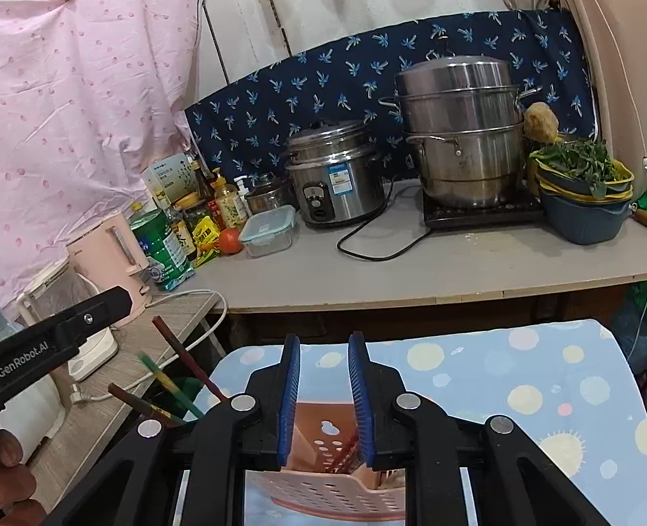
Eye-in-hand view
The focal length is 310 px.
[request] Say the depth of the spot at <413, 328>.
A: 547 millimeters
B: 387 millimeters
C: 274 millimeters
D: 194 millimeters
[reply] A
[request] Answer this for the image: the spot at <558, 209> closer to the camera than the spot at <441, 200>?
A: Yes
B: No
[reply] A
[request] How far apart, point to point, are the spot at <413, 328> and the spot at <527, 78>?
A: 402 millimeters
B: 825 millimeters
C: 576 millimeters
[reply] B
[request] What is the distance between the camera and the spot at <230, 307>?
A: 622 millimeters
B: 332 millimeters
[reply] A
